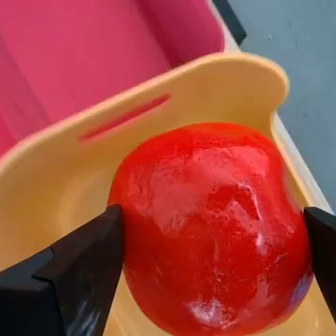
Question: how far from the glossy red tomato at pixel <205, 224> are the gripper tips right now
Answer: My estimate: 2.2 centimeters.

